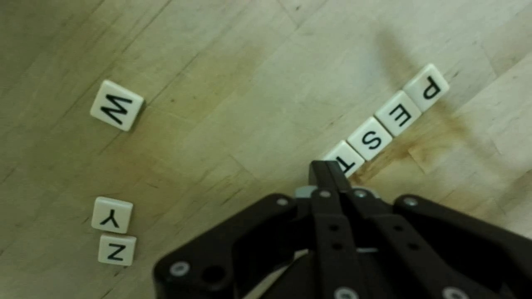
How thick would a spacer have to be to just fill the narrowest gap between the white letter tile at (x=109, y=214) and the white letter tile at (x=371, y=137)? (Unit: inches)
4.8 inches

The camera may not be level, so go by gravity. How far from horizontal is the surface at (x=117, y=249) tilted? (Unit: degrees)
1 degree

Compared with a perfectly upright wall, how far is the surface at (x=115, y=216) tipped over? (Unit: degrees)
88 degrees

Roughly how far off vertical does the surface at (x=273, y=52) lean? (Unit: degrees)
90 degrees

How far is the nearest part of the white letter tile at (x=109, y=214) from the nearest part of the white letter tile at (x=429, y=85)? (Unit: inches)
6.2 inches

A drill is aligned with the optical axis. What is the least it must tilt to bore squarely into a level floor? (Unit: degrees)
23 degrees

